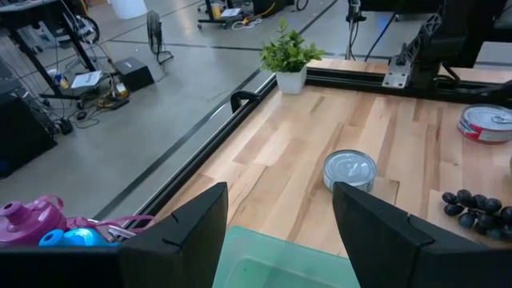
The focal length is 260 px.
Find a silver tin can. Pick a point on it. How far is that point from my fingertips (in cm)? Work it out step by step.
Where the fingertips would meet: pixel (282, 191), depth ≈ 11.0 cm
Silver tin can: pixel (349, 165), depth ≈ 43.5 cm
Forward = object depth - fingertip depth = 43.5 - 11.0 = 32.5 cm
Right of the fingertips ≈ 14.3 cm
Down from the fingertips ≈ 1.2 cm
Straight-line distance = √(forward² + right² + down²) = √(32.5² + 14.3² + 1.2²) = 35.5 cm
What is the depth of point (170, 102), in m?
2.641
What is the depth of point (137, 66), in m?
2.984
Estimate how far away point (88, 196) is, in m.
1.767
